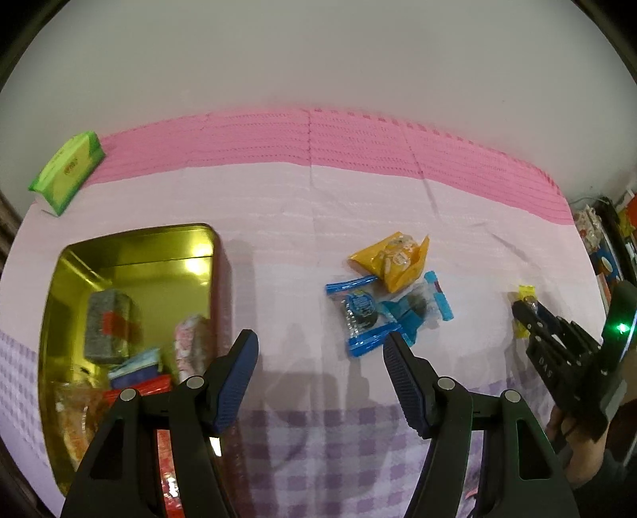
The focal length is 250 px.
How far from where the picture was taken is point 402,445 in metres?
0.141

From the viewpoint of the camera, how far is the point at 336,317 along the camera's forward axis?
0.186m

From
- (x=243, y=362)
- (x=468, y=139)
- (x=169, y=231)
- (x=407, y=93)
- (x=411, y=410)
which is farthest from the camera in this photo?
(x=468, y=139)

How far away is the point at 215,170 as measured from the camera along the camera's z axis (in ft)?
0.814

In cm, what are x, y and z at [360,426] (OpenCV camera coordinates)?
(3.0, 11.2, 14.7)

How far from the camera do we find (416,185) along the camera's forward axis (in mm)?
269

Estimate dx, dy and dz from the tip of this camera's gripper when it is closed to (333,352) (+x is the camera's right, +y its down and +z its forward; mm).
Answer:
(11, 26, 42)

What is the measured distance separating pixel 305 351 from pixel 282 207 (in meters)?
0.136

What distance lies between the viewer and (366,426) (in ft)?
0.484

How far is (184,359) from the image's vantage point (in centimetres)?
12.8

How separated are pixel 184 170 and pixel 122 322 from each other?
0.623 feet

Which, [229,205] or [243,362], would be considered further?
[229,205]

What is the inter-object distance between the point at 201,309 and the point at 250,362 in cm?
9.9

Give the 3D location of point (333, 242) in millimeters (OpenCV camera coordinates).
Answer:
(13, -24, 217)

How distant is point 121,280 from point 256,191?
6.44 inches

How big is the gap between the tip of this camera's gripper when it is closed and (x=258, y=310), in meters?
0.068

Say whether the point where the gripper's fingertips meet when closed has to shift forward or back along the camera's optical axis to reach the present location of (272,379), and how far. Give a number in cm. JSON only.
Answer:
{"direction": "forward", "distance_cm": 2.8}

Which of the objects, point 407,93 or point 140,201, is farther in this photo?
point 407,93

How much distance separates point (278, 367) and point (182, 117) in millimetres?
404

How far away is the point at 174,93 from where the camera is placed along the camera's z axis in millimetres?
263

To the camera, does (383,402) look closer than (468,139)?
Yes

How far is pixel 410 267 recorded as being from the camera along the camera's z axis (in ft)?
0.565

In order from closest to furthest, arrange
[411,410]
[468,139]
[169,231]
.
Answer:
1. [411,410]
2. [169,231]
3. [468,139]

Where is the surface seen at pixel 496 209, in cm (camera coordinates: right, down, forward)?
(25.7, -8.7, 27.8)

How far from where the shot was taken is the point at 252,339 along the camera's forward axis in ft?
0.343

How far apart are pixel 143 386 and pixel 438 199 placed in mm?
339

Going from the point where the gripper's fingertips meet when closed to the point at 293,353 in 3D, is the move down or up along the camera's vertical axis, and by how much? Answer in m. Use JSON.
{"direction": "down", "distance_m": 0.026}
